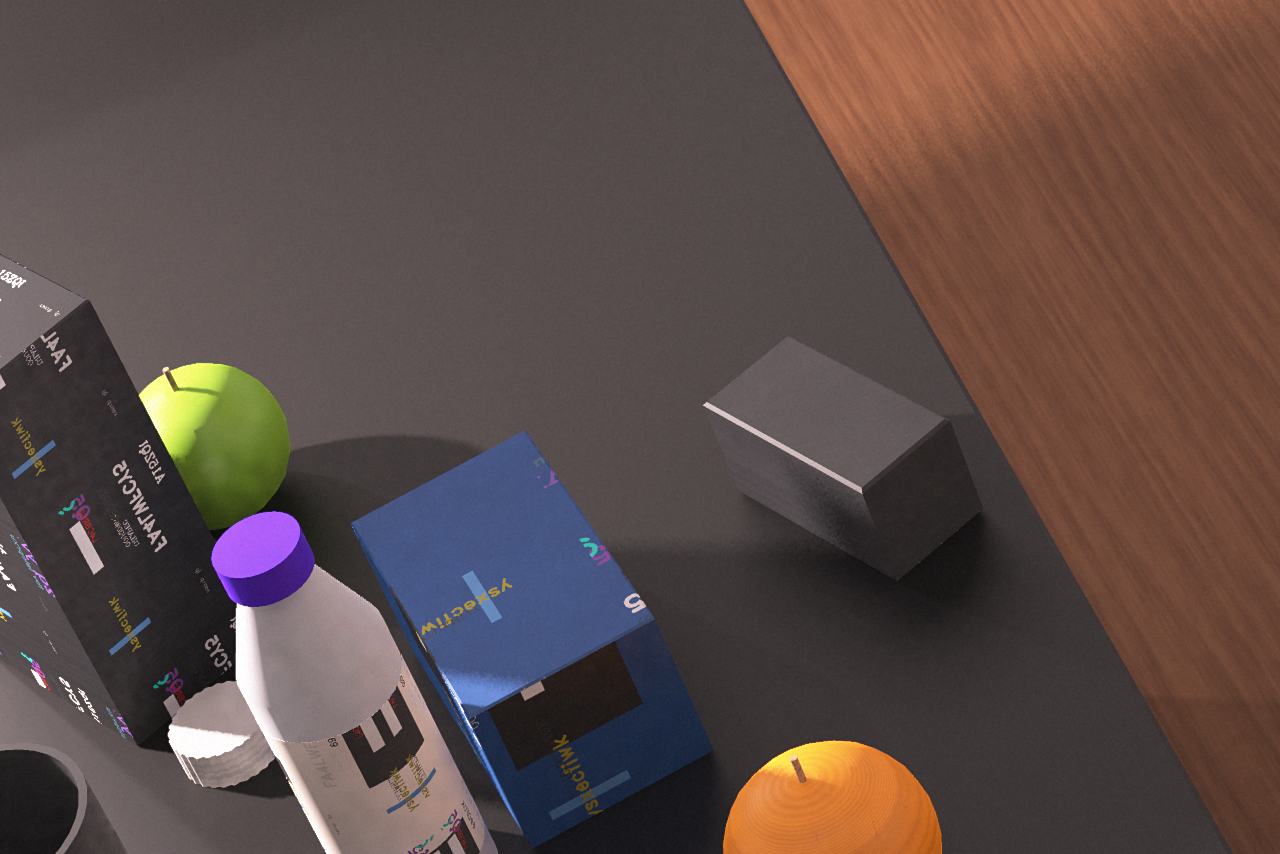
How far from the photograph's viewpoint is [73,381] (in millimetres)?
1615

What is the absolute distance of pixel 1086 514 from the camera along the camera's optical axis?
2.672 metres

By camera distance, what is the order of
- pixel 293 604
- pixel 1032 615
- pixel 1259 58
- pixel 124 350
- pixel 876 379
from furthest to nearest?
1. pixel 1259 58
2. pixel 124 350
3. pixel 876 379
4. pixel 1032 615
5. pixel 293 604

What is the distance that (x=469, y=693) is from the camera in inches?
60.96

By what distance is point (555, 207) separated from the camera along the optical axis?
1.851 metres

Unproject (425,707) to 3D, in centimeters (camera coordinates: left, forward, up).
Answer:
(7.0, 153.8, -9.2)

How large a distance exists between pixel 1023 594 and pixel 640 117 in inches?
14.19

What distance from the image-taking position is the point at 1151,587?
2609 mm

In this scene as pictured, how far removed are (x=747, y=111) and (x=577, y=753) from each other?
38.0 cm

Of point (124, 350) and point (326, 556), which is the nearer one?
point (326, 556)

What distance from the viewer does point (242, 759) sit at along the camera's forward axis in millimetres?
1649

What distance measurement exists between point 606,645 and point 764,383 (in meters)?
0.149

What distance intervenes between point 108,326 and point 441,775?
0.409 meters

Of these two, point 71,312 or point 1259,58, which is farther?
point 1259,58

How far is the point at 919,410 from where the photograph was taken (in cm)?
161.5

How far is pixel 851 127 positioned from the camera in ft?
9.918

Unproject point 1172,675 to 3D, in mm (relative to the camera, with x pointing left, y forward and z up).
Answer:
(-289, 2551, -135)
